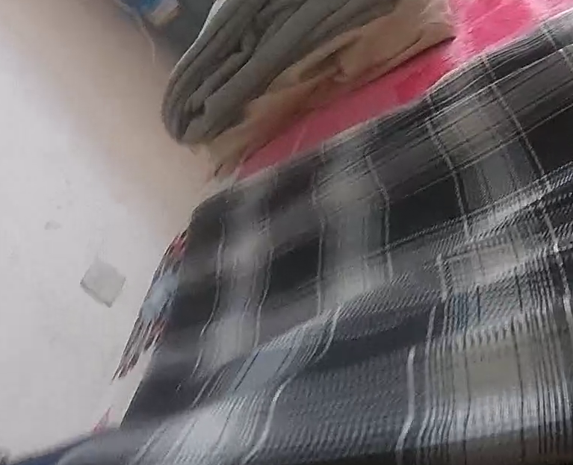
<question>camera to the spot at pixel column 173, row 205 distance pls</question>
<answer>Approximately 1.395 m.</answer>
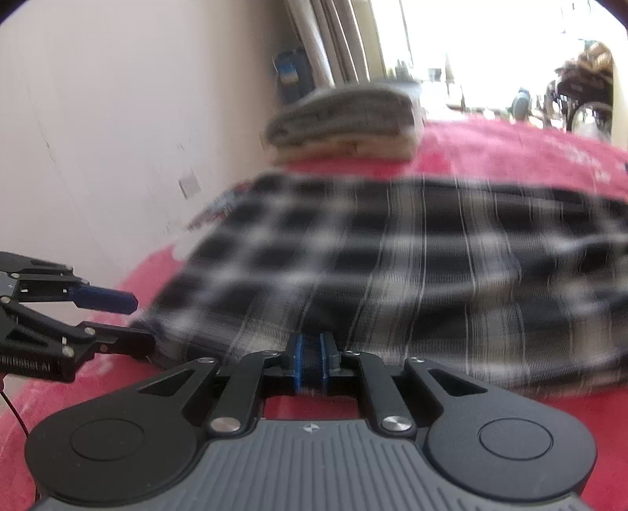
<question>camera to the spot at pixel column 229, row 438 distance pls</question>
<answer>Approximately 0.053 m.</answer>
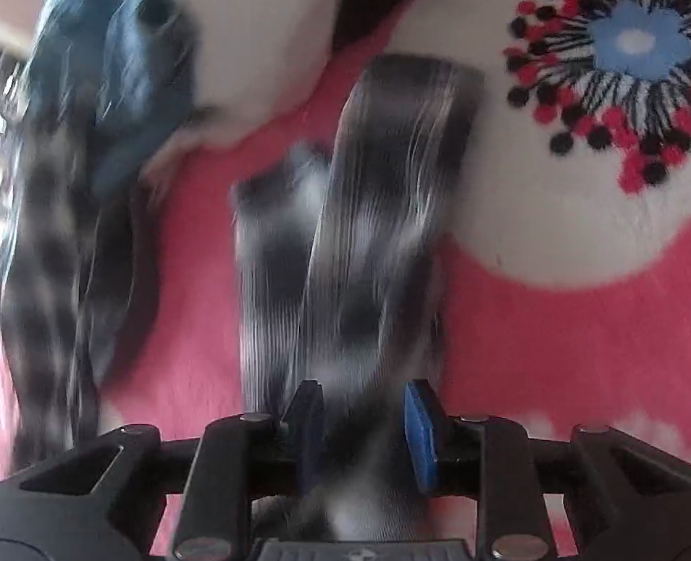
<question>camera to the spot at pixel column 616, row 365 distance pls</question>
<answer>Approximately 0.155 m.</answer>
